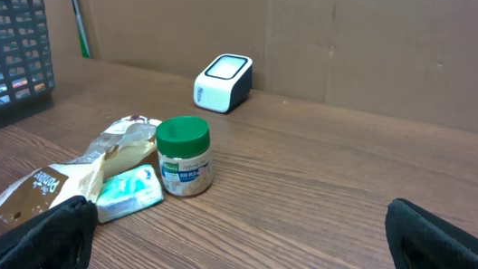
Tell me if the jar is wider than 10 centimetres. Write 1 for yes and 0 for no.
0

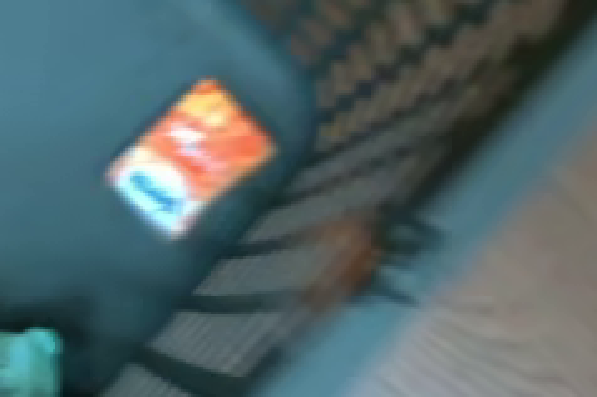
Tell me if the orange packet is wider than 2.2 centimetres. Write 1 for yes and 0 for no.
1

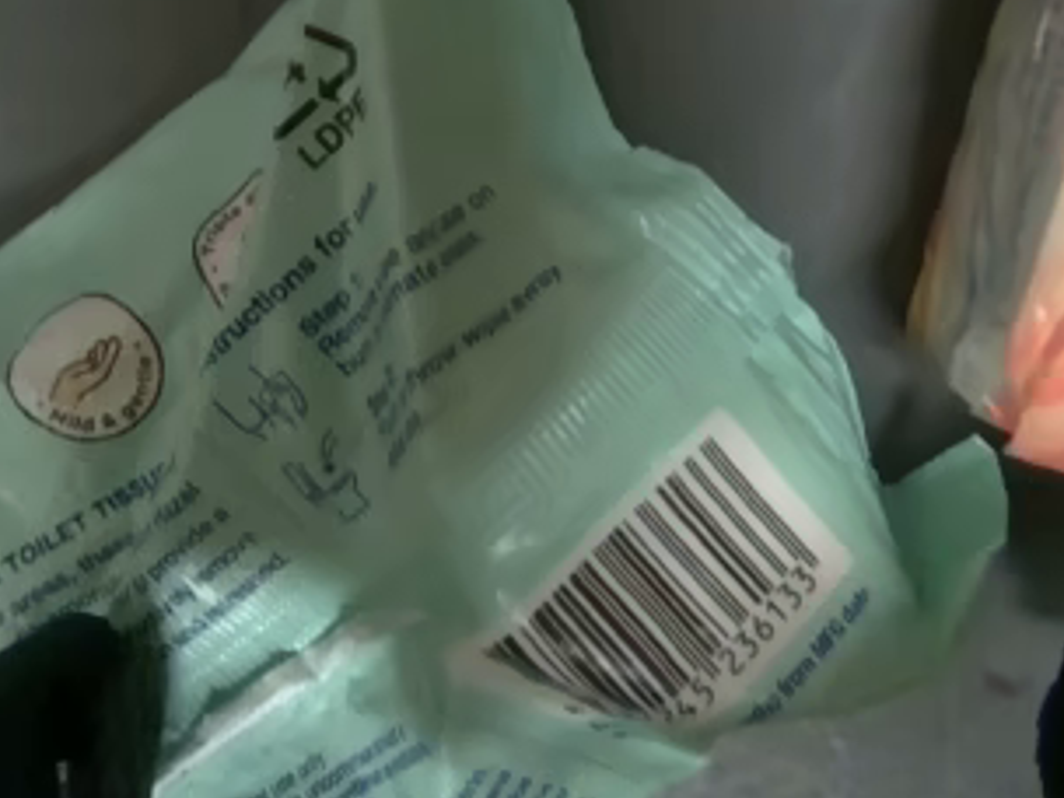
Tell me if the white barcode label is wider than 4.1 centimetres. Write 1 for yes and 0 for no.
0

